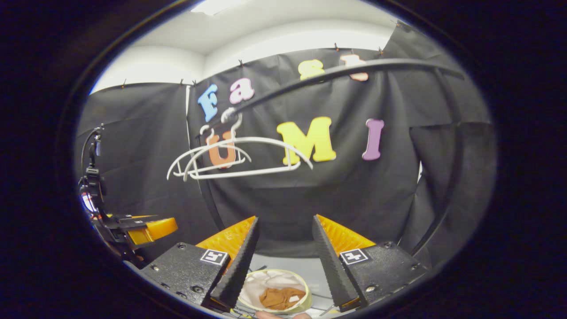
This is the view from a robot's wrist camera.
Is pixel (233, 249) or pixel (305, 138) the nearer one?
pixel (233, 249)
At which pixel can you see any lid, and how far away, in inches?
I can't spot any lid.
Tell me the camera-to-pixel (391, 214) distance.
approximately 33.6 inches
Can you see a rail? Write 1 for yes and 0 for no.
1
